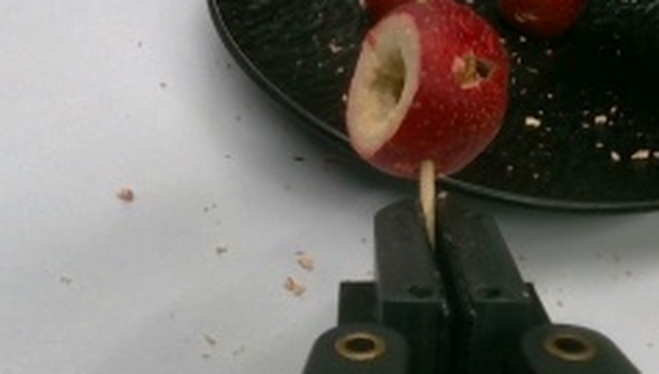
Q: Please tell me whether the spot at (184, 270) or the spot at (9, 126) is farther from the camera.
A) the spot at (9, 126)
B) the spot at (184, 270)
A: A
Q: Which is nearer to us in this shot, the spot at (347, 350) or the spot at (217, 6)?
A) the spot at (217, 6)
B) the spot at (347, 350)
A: B
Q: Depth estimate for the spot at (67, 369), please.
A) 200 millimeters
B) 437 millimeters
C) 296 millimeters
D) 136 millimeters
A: D
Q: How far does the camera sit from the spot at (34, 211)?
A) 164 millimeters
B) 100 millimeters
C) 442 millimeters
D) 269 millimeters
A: A
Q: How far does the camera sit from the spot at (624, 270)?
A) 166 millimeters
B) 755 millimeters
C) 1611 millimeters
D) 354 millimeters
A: A
